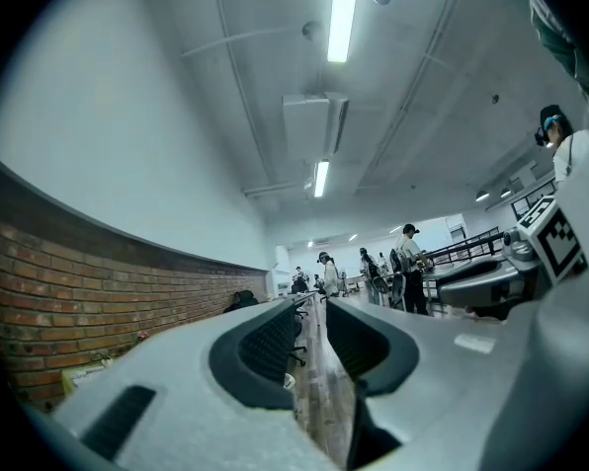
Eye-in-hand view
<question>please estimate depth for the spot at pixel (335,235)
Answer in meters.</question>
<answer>Maybe 4.15 meters.</answer>
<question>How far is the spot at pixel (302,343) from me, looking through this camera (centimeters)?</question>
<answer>Maybe 224 centimeters.</answer>
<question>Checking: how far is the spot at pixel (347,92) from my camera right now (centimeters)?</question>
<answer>Maybe 150 centimeters.</answer>
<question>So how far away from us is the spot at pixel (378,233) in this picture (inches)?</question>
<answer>Approximately 186 inches.</answer>
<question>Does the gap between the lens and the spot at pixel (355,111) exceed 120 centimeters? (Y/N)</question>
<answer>Y</answer>
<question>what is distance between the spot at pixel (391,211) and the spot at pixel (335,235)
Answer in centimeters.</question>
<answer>Just about 199 centimeters.</answer>
